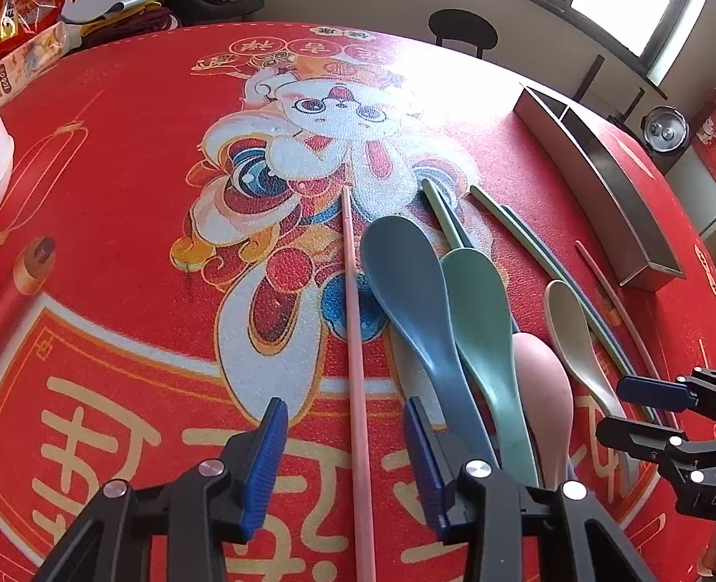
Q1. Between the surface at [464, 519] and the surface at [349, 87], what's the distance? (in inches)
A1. 13.7 inches

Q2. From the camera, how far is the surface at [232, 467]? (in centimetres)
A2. 7.6 centimetres

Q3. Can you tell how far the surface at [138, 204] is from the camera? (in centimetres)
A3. 17.5 centimetres

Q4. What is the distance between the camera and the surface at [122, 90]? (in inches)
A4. 9.9 inches

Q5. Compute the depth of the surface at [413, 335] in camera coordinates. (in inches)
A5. 6.0 inches

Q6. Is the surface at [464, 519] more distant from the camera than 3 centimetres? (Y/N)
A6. Y

